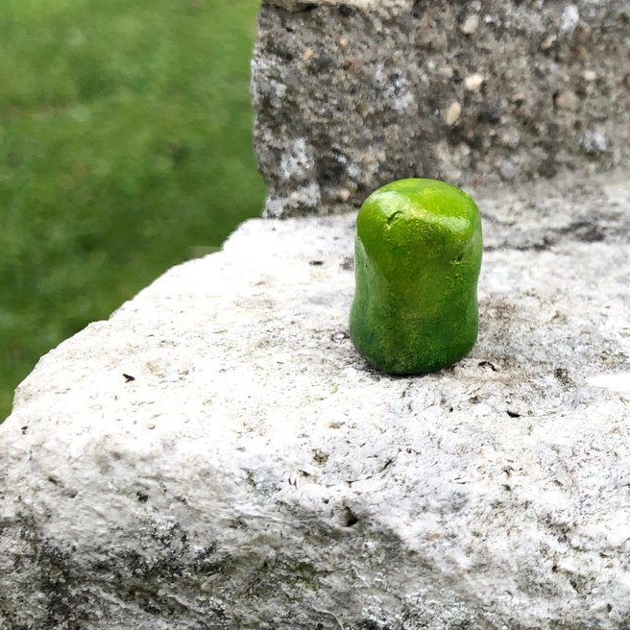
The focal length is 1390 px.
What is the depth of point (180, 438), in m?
0.299
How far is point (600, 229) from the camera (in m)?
0.399
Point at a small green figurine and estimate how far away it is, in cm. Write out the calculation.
Pixel: (416, 277)
Endpoints: (406, 375), (424, 179)
Apparent size = sqrt((424 - 406)**2 + (375 - 179)**2) = 197 px
Real size ~ 4.4 cm
Depth = focal length * real size / apparent size = 1390 * 4.4 / 197 = 31.0 cm
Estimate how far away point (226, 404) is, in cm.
30.6
